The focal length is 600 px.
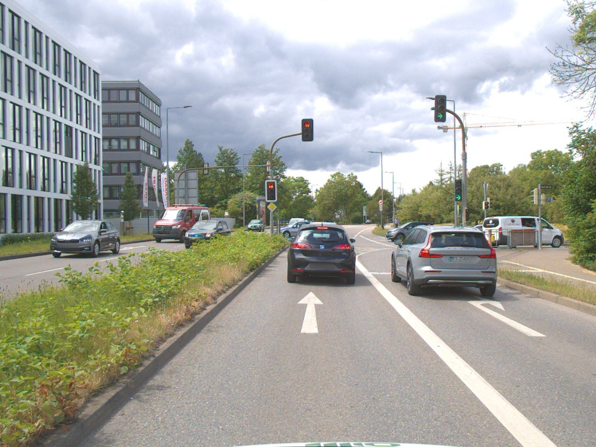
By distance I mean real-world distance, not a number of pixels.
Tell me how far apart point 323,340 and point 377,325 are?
1.51 meters

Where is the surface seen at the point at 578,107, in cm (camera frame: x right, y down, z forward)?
(797, -313, 1681)

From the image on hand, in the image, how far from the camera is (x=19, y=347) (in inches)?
202

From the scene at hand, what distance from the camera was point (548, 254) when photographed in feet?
93.1

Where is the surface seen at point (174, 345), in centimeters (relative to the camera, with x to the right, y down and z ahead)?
(-142, 134, 699)

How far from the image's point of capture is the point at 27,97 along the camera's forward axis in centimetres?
5132

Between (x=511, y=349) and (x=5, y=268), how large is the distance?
17799 millimetres

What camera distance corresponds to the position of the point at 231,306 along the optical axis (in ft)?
35.8

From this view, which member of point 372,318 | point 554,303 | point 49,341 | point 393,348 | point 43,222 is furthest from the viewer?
point 43,222

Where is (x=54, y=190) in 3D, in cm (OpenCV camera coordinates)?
(-2254, -293, 5663)

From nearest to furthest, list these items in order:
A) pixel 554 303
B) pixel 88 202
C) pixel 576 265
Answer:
pixel 554 303 < pixel 576 265 < pixel 88 202

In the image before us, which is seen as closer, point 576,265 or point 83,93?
point 576,265

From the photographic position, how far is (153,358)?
586 cm

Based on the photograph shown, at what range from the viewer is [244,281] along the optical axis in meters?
14.3

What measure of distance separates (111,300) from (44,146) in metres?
51.3

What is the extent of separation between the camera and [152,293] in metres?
8.52

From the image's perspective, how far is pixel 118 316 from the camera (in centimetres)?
650

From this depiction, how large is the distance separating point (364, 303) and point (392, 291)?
7.37 ft

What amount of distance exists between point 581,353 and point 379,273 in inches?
445

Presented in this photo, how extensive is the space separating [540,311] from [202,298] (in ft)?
20.1

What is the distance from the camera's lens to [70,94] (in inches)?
2412

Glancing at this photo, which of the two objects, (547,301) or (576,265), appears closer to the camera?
(547,301)
